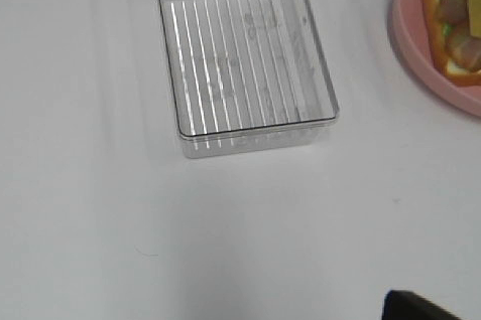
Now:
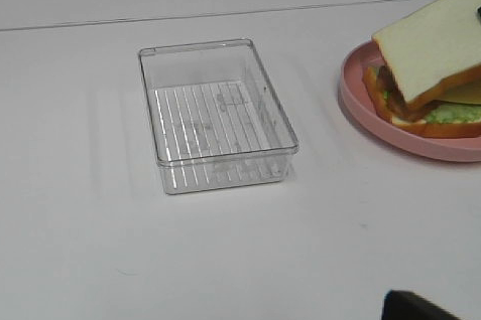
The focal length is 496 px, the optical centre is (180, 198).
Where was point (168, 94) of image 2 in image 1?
[187, 9]
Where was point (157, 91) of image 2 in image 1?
[174, 3]
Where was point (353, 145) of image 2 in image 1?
[397, 92]
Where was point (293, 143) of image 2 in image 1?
[333, 111]
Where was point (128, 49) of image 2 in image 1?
out of view
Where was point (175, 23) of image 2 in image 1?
out of view
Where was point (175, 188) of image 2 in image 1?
[197, 151]
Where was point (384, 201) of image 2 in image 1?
[422, 170]
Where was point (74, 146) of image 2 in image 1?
[81, 88]
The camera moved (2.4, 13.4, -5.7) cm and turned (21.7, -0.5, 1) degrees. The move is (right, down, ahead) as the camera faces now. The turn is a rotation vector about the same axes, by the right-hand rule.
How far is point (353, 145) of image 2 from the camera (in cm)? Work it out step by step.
In image 1: (397, 92)
Lens distortion: small
Without the rotation = (397, 92) rotated by (-21.7, 0.5, -1) degrees = (400, 278)
Disparity in y = 278 − 145 = 133 px
Pixels from centre = 278 − 198 = 80 px
Depth = (focal length × move down − pixels from centre × move ahead) / disparity = (496 × 13.4 − 80 × (-5.7)) / 133 = (6646.4 − (-456)) / 133 = 7102.4 / 133 = 53.4 cm
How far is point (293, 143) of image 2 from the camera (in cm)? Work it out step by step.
In image 1: (333, 111)
Lens distortion: small
Without the rotation = (333, 111) rotated by (-21.7, 0.5, -1) degrees = (339, 298)
Disparity in y = 298 − 143 = 155 px
Pixels from centre = 298 − 198 = 100 px
Depth = (focal length × move down − pixels from centre × move ahead) / disparity = (496 × 13.4 − 100 × (-5.7)) / 155 = (6646.4 − (-570)) / 155 = 7216.4 / 155 = 46.6 cm
